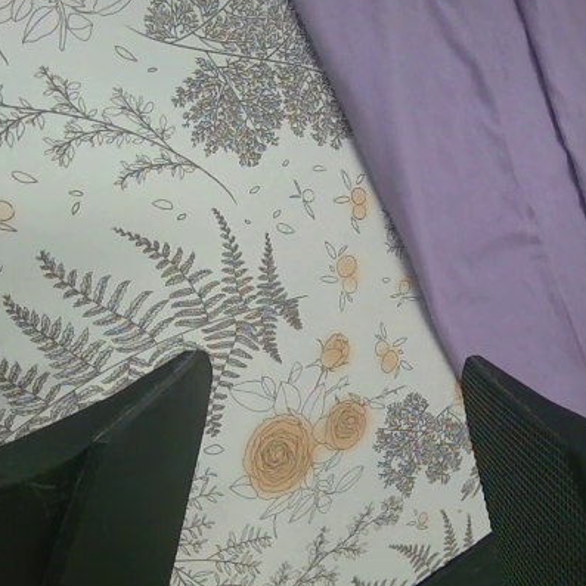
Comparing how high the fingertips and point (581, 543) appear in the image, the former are higher.
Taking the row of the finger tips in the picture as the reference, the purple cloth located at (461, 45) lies above it.
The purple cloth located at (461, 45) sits 25.5 centimetres from the gripper's fingertips.
